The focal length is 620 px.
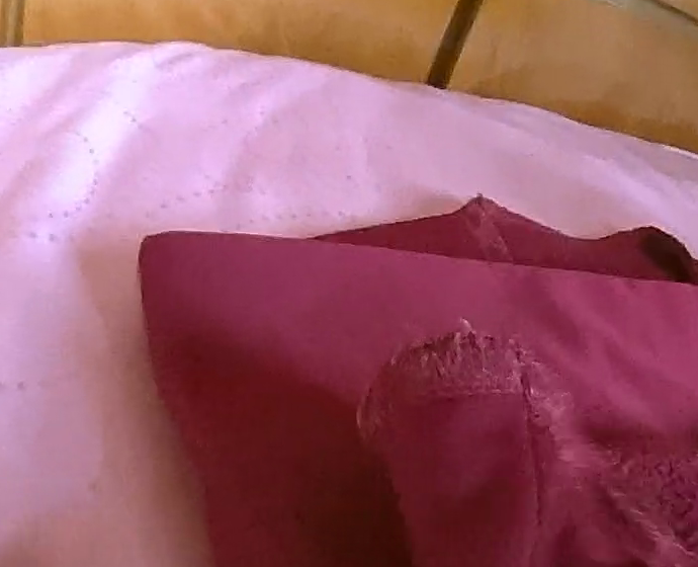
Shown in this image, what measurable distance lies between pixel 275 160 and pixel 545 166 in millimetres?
201

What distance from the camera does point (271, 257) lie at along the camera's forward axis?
22.7cm

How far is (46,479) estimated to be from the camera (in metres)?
0.165

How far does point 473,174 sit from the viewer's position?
0.379 m

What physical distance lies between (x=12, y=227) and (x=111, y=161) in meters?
0.067

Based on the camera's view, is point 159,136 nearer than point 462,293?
No

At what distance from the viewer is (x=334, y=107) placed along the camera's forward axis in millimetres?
401

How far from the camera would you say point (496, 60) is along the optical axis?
1.821 ft

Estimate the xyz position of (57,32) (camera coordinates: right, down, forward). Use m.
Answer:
(-0.258, -0.226, 0.469)

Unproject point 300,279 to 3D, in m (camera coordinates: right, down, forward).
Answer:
(-0.017, -0.002, 0.223)

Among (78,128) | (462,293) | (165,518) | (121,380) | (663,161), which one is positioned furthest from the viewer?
(663,161)

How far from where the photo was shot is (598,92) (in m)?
0.583

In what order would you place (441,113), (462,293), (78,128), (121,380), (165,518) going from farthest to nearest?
1. (441,113)
2. (78,128)
3. (462,293)
4. (121,380)
5. (165,518)

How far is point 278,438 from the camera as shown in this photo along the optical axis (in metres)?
0.176

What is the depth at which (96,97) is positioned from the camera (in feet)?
1.157

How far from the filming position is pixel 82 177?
0.286 meters

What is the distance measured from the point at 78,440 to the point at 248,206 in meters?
0.144

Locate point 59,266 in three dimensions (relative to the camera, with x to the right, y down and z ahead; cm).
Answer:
(-11.9, -1.3, 23.7)

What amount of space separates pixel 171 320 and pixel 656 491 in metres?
0.167

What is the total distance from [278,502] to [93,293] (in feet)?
0.392

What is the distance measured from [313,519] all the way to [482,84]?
0.502 m

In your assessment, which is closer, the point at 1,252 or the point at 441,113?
the point at 1,252
